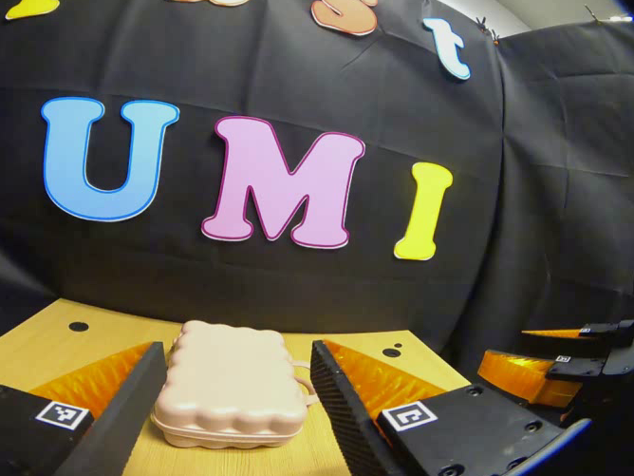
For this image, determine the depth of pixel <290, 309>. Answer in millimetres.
821 mm
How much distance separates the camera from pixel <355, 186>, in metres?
0.752 m
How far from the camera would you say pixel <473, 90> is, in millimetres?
817 mm
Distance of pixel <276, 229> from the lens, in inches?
28.2 in
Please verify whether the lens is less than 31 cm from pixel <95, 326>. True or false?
False
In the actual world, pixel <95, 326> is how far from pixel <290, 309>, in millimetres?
547 mm
